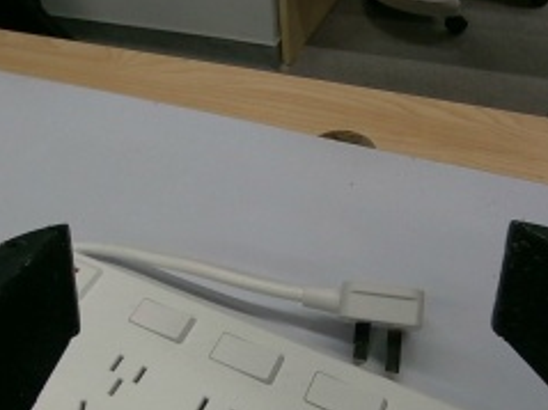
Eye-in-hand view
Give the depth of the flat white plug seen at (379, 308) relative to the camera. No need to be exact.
22 cm
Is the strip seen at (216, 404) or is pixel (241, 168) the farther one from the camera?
Pixel (241, 168)
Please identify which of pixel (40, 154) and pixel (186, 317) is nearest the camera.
Pixel (186, 317)
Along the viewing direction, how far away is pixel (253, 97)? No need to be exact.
43 cm
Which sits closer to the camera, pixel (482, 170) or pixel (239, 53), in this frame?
Pixel (482, 170)
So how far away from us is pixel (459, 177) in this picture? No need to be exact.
31 cm
